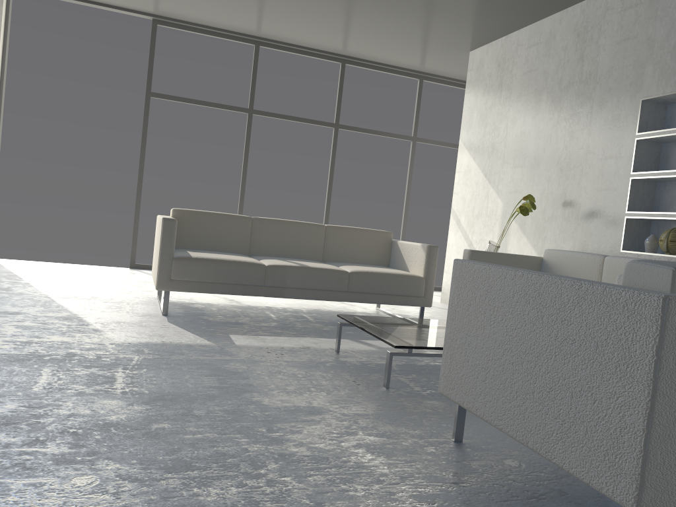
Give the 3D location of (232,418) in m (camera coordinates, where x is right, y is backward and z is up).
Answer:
(-0.34, -1.89, -0.53)

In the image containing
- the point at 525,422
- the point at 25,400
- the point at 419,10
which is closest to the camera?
the point at 525,422

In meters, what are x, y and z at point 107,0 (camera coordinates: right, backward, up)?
(-2.15, -5.45, 2.35)

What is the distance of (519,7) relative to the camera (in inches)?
180

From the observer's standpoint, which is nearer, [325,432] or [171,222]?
[325,432]

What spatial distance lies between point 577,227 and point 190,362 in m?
2.95

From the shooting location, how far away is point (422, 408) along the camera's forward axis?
222 cm

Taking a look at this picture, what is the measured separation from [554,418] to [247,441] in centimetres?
86

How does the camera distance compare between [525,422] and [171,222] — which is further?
[171,222]

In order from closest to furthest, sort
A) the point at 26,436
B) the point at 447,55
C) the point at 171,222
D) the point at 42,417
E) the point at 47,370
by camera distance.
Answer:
the point at 26,436, the point at 42,417, the point at 47,370, the point at 171,222, the point at 447,55

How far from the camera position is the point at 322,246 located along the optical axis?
447 cm

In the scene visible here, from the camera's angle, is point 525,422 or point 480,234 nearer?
point 525,422

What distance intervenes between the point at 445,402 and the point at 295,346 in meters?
0.98

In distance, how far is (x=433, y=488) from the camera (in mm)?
1535

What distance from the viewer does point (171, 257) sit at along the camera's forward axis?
3.53m

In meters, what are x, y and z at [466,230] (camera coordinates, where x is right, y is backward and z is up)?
(1.22, -5.56, 0.22)

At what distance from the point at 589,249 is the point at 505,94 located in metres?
1.78

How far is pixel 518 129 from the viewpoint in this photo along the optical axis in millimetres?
4931

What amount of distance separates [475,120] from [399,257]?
6.16 feet

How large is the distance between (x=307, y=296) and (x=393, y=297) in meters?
0.62

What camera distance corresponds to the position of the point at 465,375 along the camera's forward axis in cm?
175

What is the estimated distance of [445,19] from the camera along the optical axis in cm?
499

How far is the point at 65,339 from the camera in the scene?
2.69 metres
